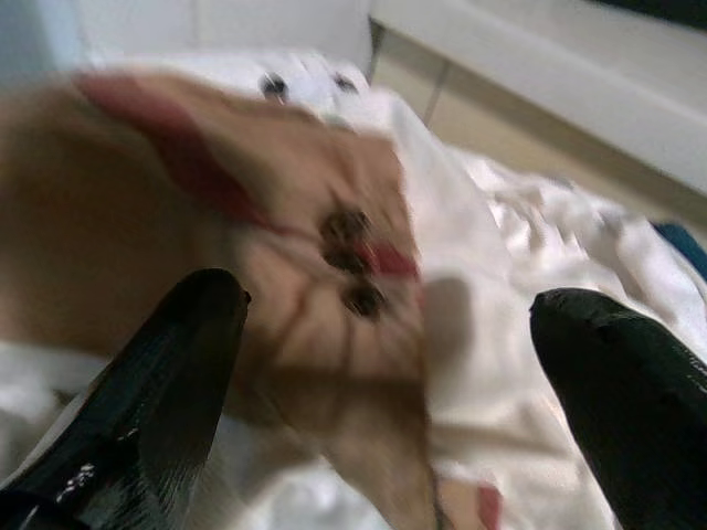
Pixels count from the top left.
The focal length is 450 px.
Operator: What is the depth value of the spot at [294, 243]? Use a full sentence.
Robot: The picture puts the spot at [294, 243] at a depth of 0.116 m.
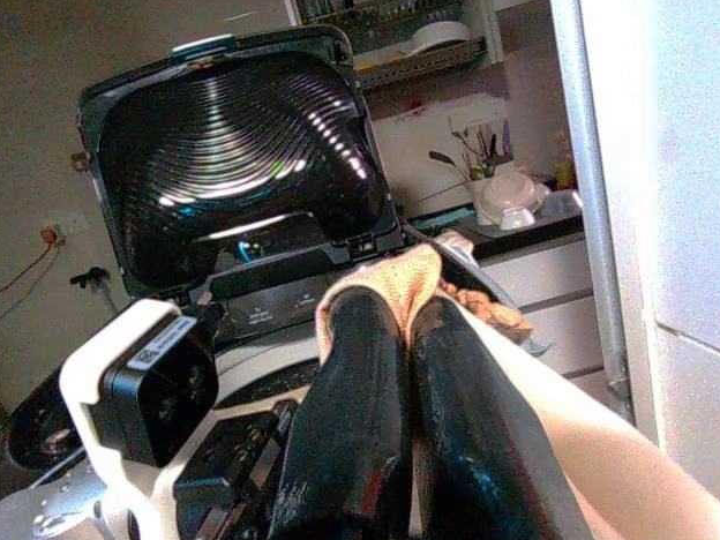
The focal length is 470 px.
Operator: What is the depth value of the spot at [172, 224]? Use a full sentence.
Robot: The picture puts the spot at [172, 224] at a depth of 0.773 m.
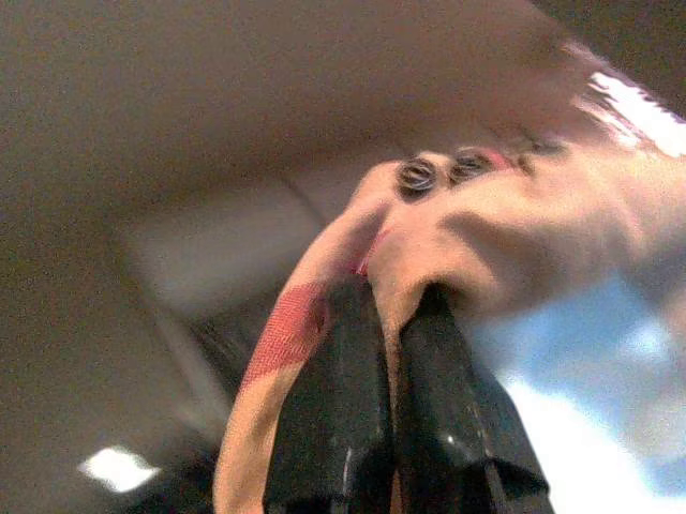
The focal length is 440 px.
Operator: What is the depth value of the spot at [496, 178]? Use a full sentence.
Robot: The picture puts the spot at [496, 178] at a depth of 0.092 m.
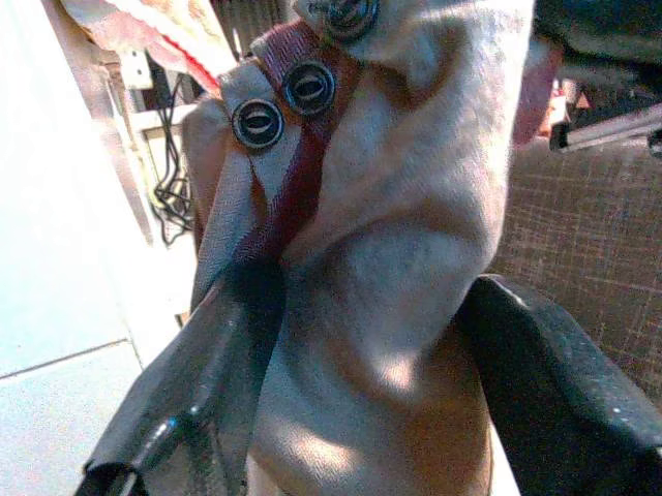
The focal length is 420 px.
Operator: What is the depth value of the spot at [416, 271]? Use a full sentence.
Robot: The picture puts the spot at [416, 271] at a depth of 0.076 m.
